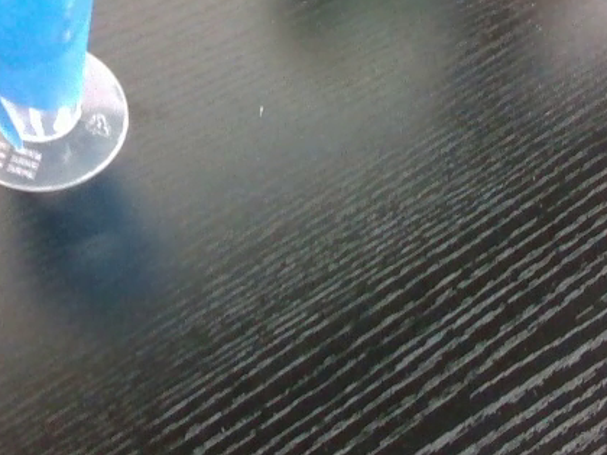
> Along the viewing direction, how far away is point column 363, row 149?
a. 29 centimeters b. 44 centimeters
a. 29 centimeters
> Tell me how far into the scene point column 382, row 409 sits, measured from the camera.
a. 53 centimeters b. 26 centimeters
b. 26 centimeters
> need distance point column 129, row 393 to point column 408, row 314
a. 14 centimeters b. 9 centimeters
b. 9 centimeters
> What's the depth to point column 408, row 314?
a. 27 centimeters b. 41 centimeters
a. 27 centimeters
